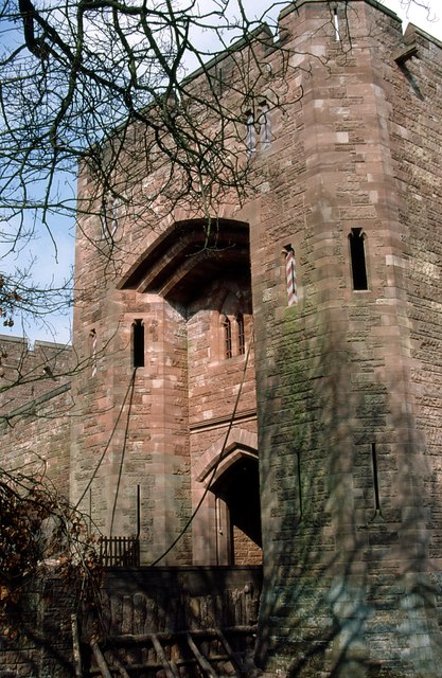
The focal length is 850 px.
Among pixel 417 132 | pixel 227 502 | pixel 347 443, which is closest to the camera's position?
pixel 347 443

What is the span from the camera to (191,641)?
1072 cm

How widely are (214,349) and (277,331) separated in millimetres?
3375

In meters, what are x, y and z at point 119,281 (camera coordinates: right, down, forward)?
(-1.85, -1.05, 15.45)

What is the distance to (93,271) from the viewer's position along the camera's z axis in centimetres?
1623

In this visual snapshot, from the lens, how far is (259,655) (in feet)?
35.7

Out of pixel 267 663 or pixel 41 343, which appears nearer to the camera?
pixel 267 663

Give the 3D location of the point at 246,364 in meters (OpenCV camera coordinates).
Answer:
(0.42, 0.43, 13.90)

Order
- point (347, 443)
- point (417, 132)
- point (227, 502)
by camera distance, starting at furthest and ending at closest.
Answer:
point (227, 502) > point (417, 132) > point (347, 443)

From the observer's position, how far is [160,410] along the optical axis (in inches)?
586

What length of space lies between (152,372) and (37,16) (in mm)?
10629

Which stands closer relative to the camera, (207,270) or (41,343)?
(207,270)

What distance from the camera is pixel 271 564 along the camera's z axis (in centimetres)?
1115

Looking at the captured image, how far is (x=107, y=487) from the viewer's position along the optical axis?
47.1 ft

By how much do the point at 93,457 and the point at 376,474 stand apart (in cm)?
618

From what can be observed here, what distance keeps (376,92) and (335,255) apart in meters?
2.54

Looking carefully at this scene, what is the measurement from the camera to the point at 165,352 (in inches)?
600

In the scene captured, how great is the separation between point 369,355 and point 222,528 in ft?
16.9

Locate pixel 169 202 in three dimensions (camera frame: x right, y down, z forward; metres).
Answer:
(-0.88, -2.32, 14.42)

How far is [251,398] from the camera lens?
13844 millimetres

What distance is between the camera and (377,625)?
9.80m

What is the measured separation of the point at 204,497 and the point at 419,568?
5252 millimetres

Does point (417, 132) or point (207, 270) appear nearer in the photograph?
point (417, 132)
